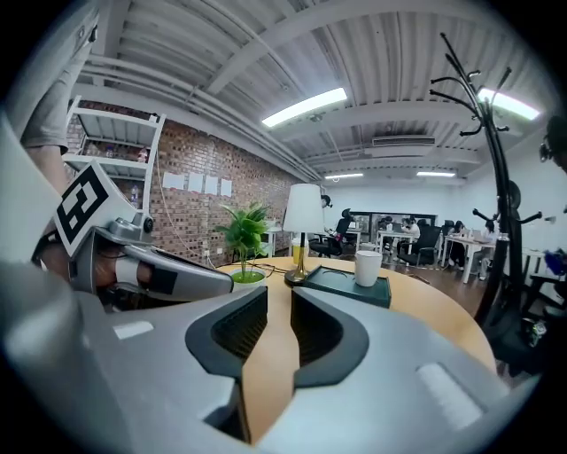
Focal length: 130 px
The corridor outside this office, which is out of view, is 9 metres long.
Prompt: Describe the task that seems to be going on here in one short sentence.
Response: Someone seems to be using hand-held grippers to handle items on a round table.

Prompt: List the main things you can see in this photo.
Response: Grippers, table, lamp, plant, tray, white cup, coat rack, shelves, desks, chairs

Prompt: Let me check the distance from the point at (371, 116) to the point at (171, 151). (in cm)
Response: 303

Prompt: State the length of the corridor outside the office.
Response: The corridor outside the office is 9 metres long.

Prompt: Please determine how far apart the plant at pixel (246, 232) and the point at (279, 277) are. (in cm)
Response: 35

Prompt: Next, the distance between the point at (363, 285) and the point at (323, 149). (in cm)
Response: 377

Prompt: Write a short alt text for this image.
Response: Fisheye gripper view of an office table

